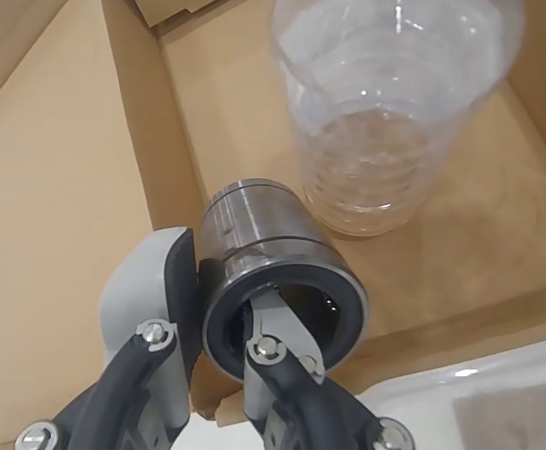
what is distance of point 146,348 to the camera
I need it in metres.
0.084
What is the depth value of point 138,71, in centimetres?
23.7
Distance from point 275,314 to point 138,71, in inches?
8.2
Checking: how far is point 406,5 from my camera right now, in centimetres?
8.2
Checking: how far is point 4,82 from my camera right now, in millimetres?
286
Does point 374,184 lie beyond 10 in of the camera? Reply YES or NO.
NO
